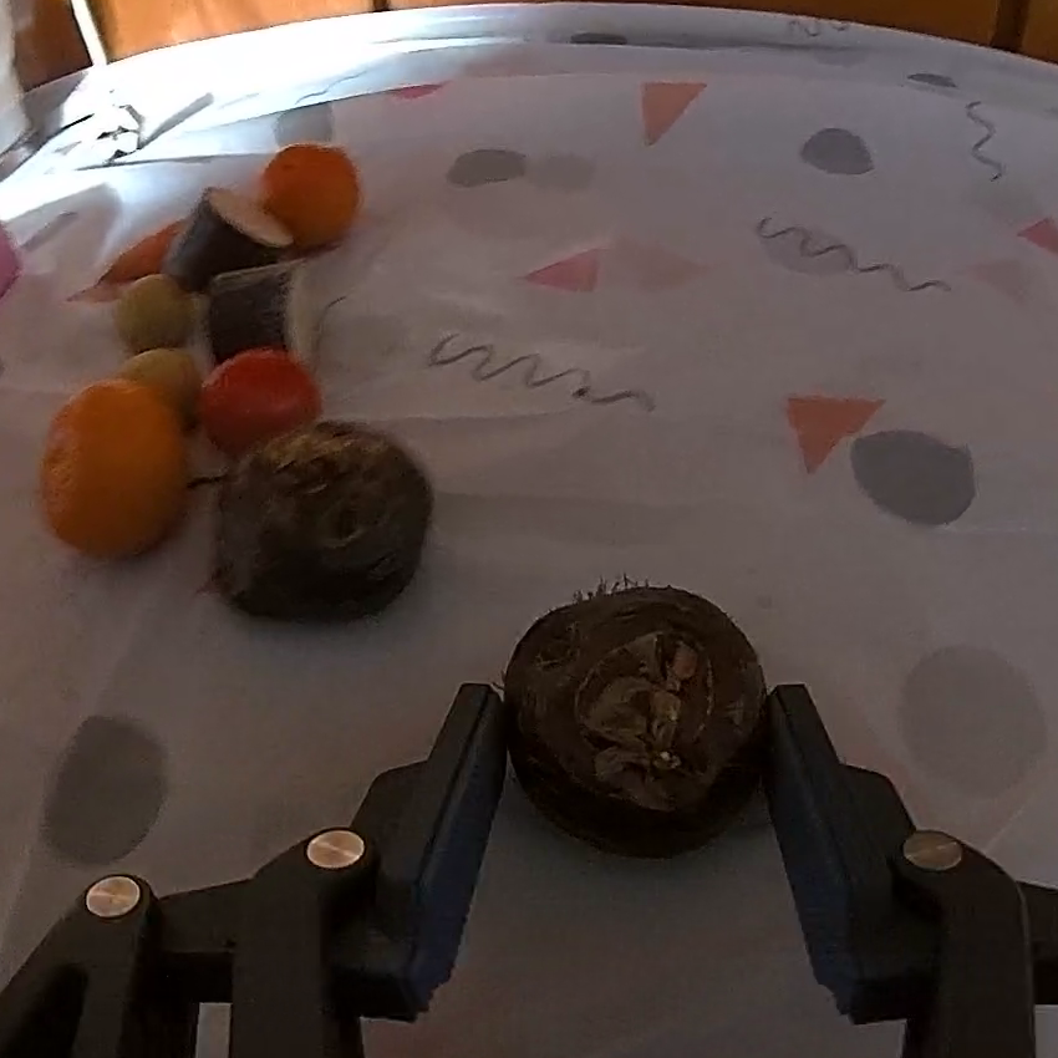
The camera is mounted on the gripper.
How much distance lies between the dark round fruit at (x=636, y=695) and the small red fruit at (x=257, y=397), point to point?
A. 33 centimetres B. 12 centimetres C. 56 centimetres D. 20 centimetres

B.

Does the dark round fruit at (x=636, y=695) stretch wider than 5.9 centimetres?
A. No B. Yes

A.

